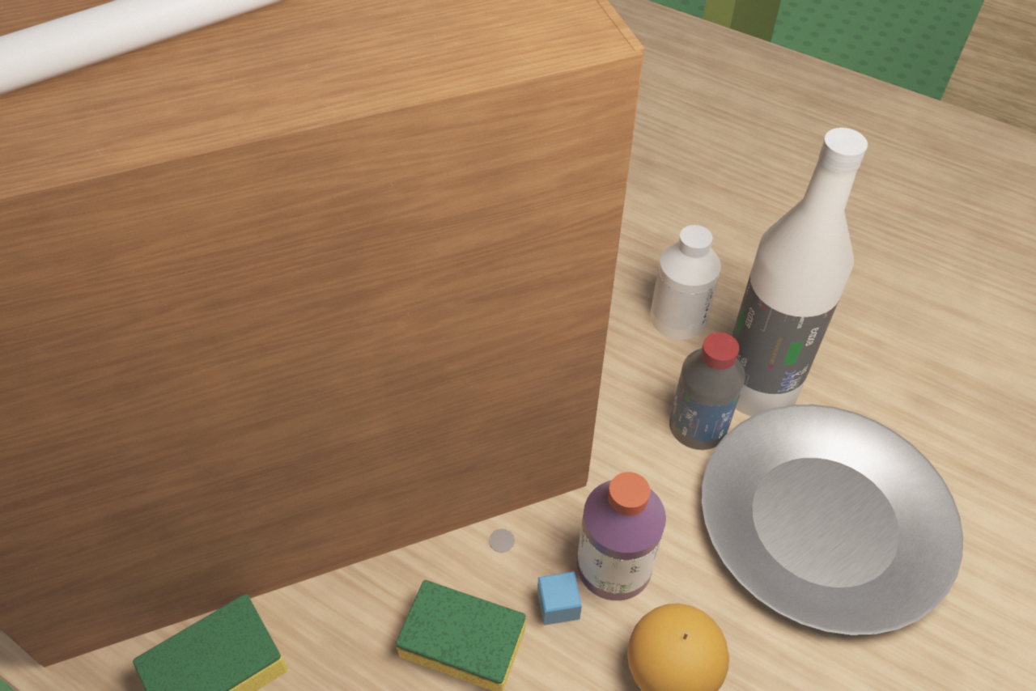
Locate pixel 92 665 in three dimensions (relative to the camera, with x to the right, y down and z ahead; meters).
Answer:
(-0.334, 0.252, 0.744)

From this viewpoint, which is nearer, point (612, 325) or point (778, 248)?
point (778, 248)

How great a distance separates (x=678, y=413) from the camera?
2.797 feet

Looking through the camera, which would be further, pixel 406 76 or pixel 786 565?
pixel 786 565

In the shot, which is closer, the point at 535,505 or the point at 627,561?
the point at 627,561

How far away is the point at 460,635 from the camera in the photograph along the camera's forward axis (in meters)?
0.732

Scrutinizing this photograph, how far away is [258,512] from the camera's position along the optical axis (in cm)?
68.7

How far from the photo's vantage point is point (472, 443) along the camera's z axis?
2.367 ft

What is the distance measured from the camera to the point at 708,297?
911 mm

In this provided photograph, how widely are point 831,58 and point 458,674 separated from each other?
2541 millimetres

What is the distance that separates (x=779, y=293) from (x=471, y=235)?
32.2 centimetres

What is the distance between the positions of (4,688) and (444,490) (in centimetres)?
131.2

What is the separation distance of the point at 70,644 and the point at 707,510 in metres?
0.521

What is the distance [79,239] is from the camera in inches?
17.85

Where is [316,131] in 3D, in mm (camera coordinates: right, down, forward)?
(-97, -103, 455)

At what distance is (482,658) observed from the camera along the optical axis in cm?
72.2

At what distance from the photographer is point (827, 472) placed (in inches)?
33.60
